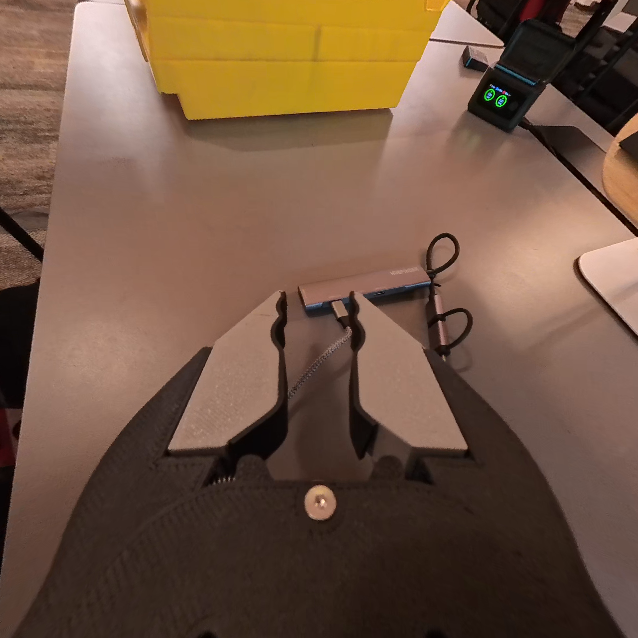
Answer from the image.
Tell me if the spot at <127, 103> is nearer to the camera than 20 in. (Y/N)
Y
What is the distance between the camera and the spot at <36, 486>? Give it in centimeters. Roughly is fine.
Close to 13 cm.
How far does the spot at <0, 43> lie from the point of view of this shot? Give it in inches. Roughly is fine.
That's 60 in.
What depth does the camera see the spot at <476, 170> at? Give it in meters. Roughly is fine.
0.33 m.
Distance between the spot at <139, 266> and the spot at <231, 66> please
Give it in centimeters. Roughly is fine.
Best guess: 21 cm.
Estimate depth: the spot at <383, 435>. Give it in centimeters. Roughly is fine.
It's roughly 7 cm from the lens.
